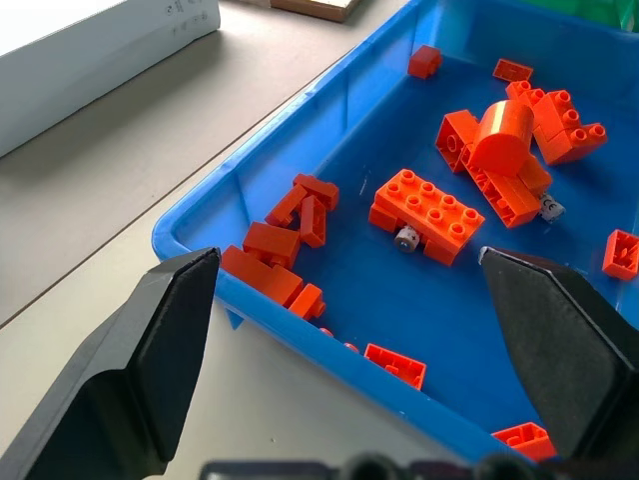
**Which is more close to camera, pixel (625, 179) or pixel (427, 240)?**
Pixel (427, 240).

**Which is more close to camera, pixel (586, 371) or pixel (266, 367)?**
Pixel (586, 371).

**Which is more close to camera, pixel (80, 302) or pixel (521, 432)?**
Pixel (521, 432).

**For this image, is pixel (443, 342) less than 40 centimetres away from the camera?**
Yes.

